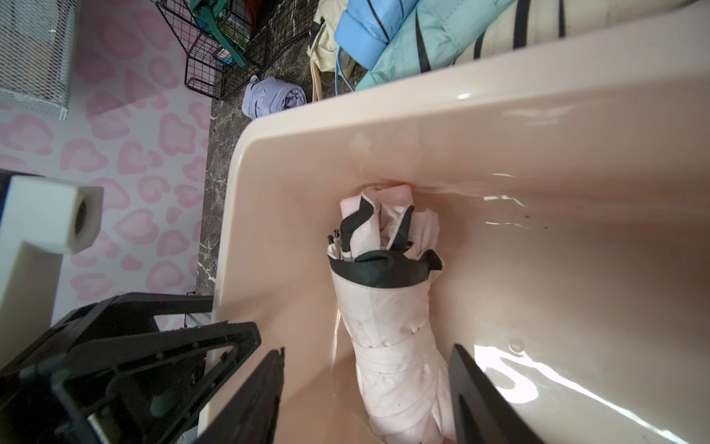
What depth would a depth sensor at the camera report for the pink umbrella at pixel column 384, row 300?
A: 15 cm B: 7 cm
A
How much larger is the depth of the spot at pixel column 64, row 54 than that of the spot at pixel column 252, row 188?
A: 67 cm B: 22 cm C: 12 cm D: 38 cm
B
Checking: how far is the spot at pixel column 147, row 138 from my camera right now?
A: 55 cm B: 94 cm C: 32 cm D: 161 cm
A
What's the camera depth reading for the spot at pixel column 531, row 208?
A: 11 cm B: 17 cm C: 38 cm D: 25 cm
B
